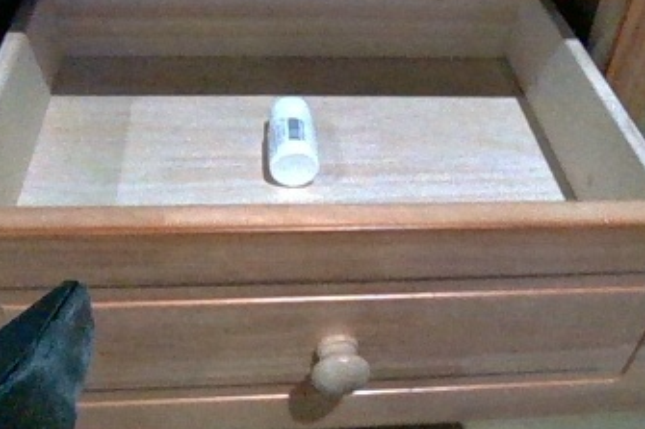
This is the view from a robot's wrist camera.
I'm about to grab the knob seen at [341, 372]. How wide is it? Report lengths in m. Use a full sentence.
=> The breadth of the knob seen at [341, 372] is about 0.023 m.
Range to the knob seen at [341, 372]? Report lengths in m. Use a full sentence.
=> In camera coordinates, the knob seen at [341, 372] has a depth of 0.313 m.
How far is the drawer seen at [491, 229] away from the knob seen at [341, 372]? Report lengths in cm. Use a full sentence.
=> The straight-line distance between the drawer seen at [491, 229] and the knob seen at [341, 372] is 8.5 cm.
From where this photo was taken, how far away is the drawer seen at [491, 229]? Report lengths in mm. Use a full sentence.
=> Measured from the camera, the drawer seen at [491, 229] is 296 mm away.
